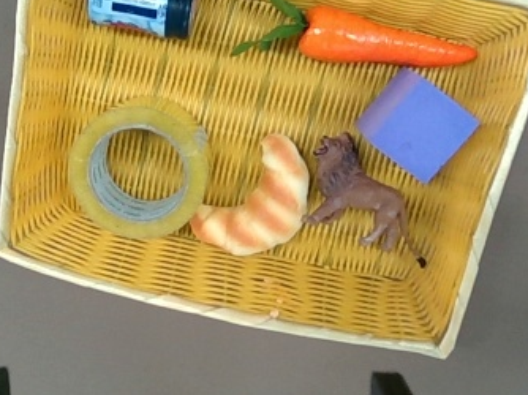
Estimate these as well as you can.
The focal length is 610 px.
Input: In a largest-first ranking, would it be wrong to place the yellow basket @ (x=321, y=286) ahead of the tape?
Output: no
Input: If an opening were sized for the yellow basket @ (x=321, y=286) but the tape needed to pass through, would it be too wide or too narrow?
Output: too wide
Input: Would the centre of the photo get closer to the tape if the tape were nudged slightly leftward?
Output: no
